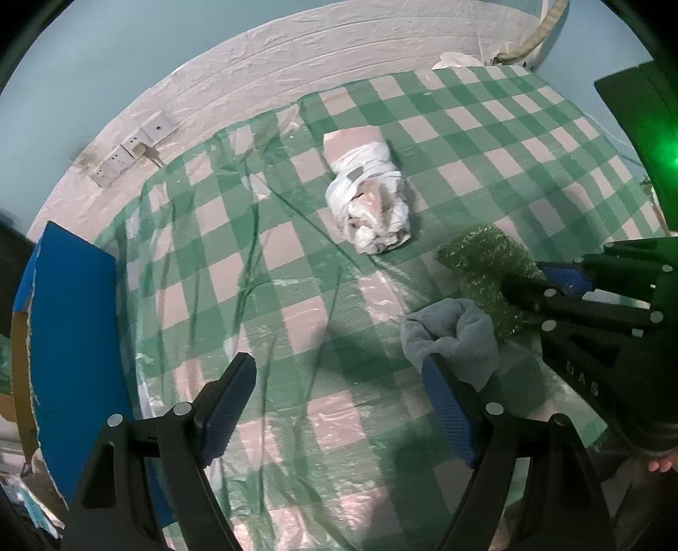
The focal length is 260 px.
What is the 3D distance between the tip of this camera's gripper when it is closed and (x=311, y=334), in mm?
45

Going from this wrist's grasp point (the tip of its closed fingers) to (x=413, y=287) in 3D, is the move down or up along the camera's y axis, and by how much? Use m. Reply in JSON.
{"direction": "up", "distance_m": 0.034}

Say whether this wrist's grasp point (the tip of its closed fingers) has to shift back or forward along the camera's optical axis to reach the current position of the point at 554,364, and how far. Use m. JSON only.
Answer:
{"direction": "back", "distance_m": 0.062}

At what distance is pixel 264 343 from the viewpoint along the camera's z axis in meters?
0.173

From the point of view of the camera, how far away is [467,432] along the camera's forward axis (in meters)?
0.063

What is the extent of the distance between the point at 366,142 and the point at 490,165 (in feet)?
0.401

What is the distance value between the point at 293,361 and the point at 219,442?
0.329 feet

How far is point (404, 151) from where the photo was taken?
211 mm

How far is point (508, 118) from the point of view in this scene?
203 millimetres

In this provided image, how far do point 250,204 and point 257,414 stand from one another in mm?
170

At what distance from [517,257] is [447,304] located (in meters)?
0.055

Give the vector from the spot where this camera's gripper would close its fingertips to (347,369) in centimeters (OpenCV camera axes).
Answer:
(0.7, 1.8, 3.0)

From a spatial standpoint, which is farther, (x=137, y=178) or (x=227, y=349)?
(x=137, y=178)

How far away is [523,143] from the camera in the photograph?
192mm

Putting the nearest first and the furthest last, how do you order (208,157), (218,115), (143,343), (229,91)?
(143,343)
(208,157)
(229,91)
(218,115)

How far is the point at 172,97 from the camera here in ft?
1.416

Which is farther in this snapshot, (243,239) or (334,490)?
(243,239)

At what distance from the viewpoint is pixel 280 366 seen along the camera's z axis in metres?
0.166

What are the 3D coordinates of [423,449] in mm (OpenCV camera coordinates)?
(52, 98, 128)

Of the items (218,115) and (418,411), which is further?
(218,115)

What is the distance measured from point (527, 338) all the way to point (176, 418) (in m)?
0.196

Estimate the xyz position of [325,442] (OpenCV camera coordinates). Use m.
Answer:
(-0.007, 0.098, 0.142)

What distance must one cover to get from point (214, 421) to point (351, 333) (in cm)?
11.3

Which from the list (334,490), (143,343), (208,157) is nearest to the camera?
(334,490)

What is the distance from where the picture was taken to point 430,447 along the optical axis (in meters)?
0.127

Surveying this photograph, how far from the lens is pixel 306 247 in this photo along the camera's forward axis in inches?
7.65

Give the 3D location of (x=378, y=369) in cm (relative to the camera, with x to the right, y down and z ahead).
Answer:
(2.6, 5.3, 15.7)
